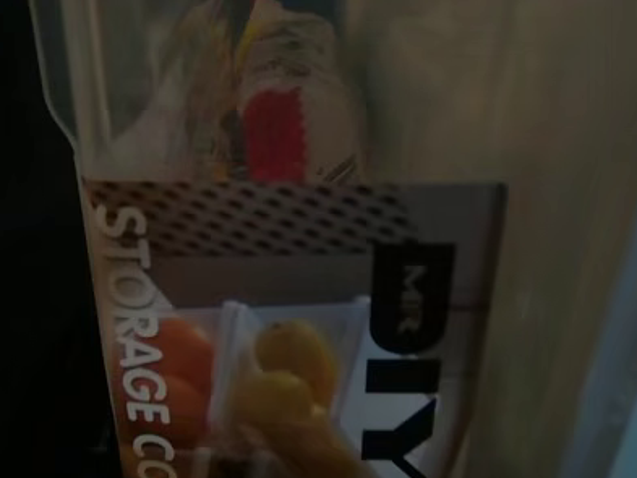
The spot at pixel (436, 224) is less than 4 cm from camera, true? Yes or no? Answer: no
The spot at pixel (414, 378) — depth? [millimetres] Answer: Roughly 66 mm.
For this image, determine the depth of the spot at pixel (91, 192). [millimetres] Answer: Looks like 59 mm.
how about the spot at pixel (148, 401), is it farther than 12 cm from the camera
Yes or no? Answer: no
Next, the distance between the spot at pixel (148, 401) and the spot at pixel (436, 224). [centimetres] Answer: Approximately 3.3 cm.
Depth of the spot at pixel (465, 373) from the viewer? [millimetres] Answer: Its depth is about 66 mm.
